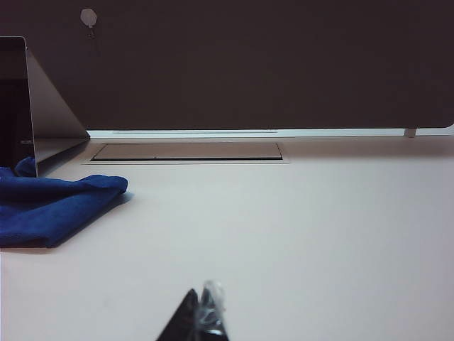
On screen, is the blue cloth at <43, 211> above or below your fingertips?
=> above
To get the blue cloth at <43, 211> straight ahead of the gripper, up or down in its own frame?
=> down
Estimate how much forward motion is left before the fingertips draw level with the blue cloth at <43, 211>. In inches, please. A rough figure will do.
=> about 10 in
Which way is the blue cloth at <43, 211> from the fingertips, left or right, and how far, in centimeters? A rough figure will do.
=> 24 cm to the left
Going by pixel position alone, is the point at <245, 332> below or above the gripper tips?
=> below
